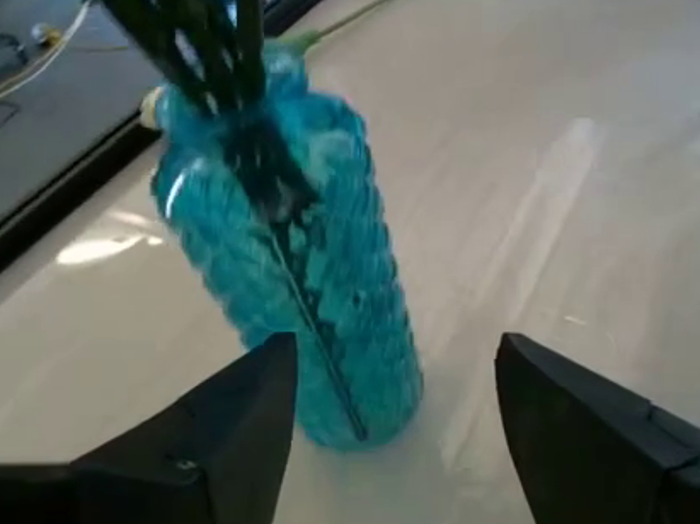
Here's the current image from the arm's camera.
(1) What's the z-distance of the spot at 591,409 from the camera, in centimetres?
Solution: Its depth is about 7.4cm.
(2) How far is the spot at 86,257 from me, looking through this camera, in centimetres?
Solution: Depth: 30.2cm.
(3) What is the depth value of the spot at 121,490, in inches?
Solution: I'd say 1.5in.
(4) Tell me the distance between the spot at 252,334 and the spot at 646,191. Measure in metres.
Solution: My estimate is 0.197m.
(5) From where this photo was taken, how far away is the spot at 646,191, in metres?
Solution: I'd estimate 0.247m.
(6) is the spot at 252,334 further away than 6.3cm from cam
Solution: Yes.
